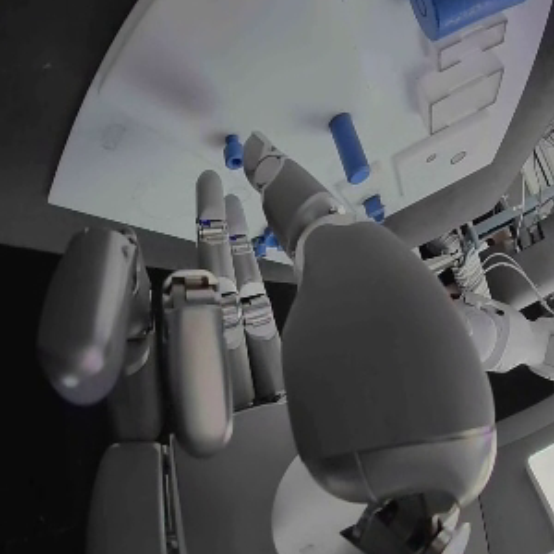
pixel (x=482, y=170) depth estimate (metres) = 0.31
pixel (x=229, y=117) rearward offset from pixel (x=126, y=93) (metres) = 0.04
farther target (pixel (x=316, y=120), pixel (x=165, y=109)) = pixel (x=316, y=120)
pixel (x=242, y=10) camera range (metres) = 0.08
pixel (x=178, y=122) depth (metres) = 0.13
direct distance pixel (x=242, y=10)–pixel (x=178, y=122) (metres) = 0.06
